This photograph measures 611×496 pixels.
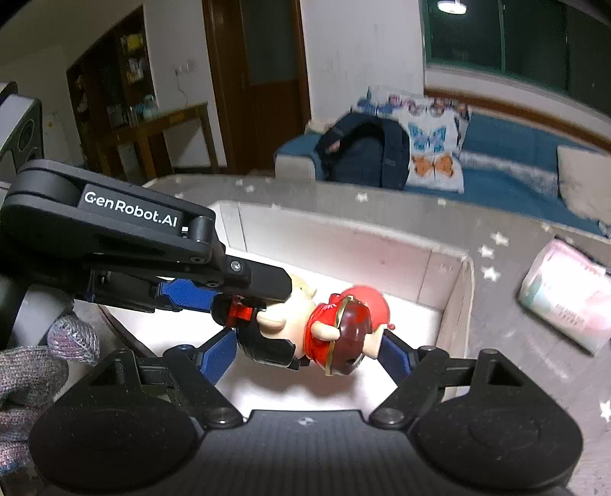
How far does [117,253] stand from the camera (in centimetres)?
9.0

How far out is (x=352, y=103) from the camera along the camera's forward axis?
167.0 cm

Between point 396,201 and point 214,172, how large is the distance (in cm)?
240.5

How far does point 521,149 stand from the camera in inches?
47.47

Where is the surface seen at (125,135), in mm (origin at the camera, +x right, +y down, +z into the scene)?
(-1366, -994, 1694)

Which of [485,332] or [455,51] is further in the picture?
[455,51]

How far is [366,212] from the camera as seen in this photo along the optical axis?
1.390 ft

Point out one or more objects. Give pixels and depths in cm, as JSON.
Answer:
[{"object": "box", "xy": [344, 248], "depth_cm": 27.3}, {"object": "blue sofa", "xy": [509, 157], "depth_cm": 126.1}, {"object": "dark backpack", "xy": [367, 149], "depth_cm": 113.2}]

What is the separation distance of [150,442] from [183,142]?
2919 millimetres

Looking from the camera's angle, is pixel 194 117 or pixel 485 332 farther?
pixel 194 117

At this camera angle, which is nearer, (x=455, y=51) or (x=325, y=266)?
(x=325, y=266)

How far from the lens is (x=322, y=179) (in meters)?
1.241

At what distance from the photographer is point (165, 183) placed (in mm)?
655

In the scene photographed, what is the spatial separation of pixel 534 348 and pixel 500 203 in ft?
3.918

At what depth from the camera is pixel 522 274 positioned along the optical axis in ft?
0.919

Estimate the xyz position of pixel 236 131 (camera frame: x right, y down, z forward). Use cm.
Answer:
(-58.9, -117.0, 225.5)

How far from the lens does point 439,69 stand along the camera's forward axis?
5.212 ft

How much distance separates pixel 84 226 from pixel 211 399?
0.221 feet
